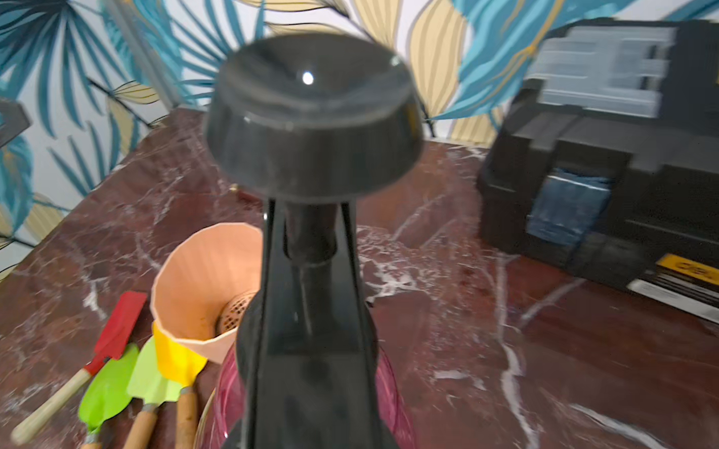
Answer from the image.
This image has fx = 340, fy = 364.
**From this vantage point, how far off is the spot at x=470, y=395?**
Approximately 366 mm

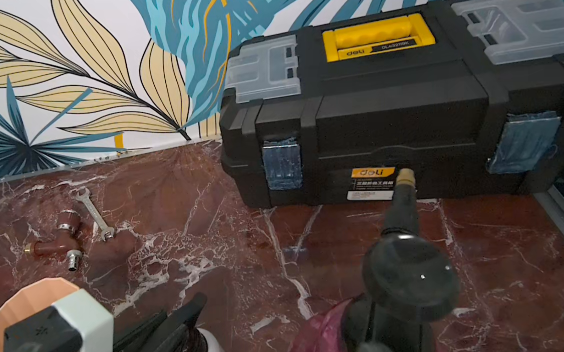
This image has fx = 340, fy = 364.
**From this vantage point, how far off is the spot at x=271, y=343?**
Approximately 425 mm

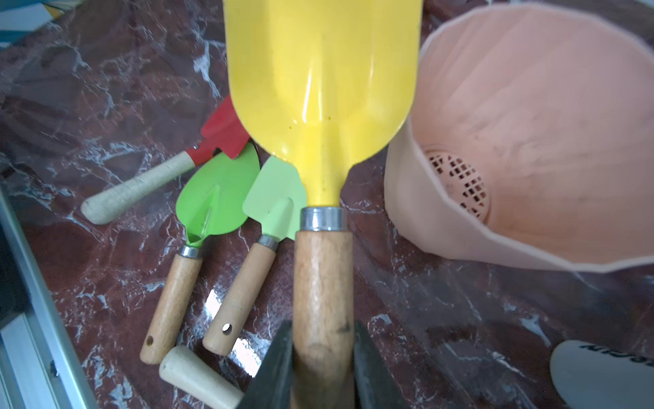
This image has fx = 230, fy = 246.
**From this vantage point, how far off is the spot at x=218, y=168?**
Approximately 232 mm

